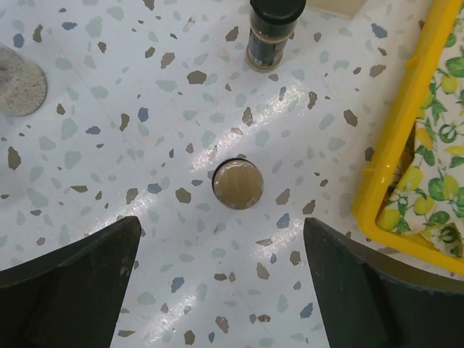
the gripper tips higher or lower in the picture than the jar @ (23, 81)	lower
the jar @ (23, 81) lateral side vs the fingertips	left
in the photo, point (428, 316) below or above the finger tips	below
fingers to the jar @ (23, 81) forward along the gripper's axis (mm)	170
